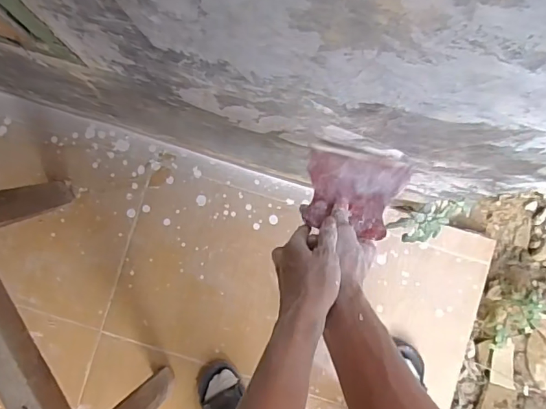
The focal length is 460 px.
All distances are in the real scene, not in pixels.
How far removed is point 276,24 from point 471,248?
0.907 m

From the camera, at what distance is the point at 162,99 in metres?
0.624

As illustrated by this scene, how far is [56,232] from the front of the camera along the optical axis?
100.2cm

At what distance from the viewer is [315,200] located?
54.0cm

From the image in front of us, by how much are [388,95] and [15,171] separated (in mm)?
950

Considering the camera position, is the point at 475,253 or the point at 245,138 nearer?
the point at 245,138

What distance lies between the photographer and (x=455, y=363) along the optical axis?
1.059 meters

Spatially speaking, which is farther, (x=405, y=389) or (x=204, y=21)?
(x=405, y=389)

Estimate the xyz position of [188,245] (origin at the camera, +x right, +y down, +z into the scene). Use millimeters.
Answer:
(-193, 93, 1032)

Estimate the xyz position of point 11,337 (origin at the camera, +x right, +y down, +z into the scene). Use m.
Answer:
(-0.318, 0.162, 0.541)

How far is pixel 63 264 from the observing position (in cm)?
99.9

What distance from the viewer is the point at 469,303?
1.069m

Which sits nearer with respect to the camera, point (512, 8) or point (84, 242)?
point (512, 8)

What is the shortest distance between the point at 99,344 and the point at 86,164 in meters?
0.406

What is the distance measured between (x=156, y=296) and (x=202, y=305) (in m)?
0.106

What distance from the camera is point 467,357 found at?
1.124 meters

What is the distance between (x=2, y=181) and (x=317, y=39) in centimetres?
97.5

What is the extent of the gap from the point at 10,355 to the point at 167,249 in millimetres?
509

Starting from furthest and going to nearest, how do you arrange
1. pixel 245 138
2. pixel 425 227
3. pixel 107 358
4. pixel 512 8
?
pixel 107 358
pixel 425 227
pixel 245 138
pixel 512 8

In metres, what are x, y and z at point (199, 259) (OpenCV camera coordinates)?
(-0.166, 0.125, 1.034)

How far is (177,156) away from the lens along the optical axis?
1.040m

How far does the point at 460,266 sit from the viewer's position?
1068mm

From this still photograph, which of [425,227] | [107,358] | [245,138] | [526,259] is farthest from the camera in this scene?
[526,259]
